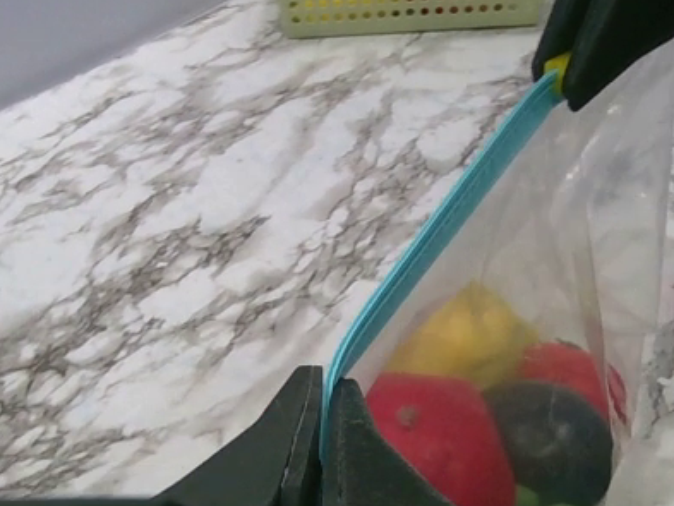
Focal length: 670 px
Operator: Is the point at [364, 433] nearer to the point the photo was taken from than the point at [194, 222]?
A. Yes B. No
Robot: A
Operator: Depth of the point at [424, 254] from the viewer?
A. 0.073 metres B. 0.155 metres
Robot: B
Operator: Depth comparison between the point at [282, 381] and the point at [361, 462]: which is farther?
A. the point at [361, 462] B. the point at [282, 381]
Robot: B
